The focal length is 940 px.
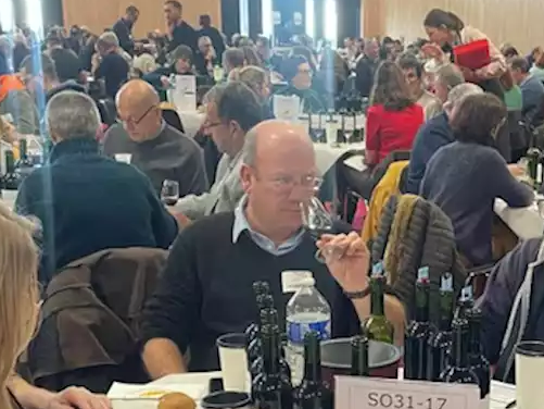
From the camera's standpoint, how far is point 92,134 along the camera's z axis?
3957mm

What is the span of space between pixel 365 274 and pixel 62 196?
62.7 inches

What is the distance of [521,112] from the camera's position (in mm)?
8429

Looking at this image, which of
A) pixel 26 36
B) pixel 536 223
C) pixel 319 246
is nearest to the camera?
pixel 319 246

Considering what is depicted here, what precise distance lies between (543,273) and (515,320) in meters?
0.16

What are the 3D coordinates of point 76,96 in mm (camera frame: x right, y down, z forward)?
(-777, -432, 4033)

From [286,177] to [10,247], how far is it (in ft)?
5.04

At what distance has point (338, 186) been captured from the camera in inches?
247

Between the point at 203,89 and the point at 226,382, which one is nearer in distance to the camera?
the point at 226,382

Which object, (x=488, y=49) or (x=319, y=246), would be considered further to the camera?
(x=488, y=49)

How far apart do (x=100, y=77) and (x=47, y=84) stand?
116 cm

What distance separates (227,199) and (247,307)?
1.87m

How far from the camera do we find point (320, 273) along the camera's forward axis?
9.34 ft

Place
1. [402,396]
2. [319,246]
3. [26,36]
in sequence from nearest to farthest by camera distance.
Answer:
[402,396], [319,246], [26,36]

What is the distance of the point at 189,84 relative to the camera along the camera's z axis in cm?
869

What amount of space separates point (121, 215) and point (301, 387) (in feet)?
7.38

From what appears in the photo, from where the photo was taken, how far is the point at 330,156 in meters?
6.80

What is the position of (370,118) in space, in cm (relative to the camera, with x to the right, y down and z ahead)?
(65, -57, 620)

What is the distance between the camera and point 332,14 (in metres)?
20.9

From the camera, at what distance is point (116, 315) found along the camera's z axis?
120 inches

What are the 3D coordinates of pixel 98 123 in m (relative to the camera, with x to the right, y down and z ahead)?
(-0.72, -0.34, 4.18)

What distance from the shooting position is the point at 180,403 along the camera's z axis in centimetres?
216
